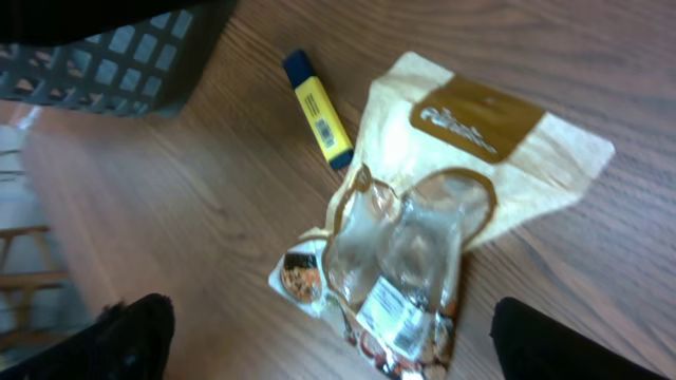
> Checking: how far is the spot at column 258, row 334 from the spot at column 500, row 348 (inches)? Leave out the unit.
11
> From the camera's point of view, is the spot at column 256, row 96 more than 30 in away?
no
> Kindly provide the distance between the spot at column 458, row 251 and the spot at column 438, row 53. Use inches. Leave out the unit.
6
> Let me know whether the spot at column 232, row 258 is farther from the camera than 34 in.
no
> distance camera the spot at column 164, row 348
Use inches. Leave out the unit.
4
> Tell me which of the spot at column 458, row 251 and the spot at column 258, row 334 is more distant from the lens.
spot at column 258, row 334
